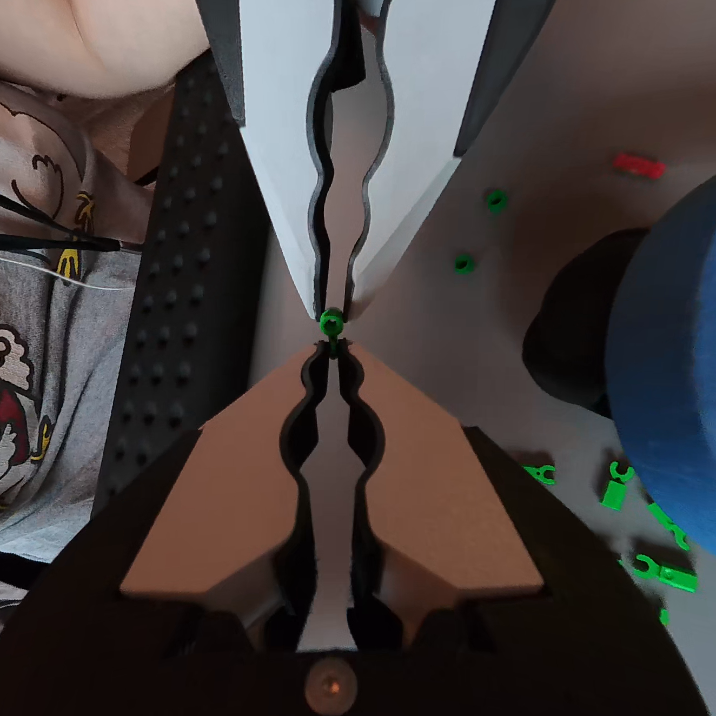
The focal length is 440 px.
Which object, the green assembly at pixel 331,322 or the spot at 108,580, has more distance to the camera?
The green assembly at pixel 331,322.
The spot at 631,499 or the spot at 524,309, which one's closer?
The spot at 631,499.
Say the depth of the spot at 267,84. (Unit: cm)
12.2 centimetres.
Say the depth of the spot at 669,336. (Unit: cm)
8.3 centimetres.
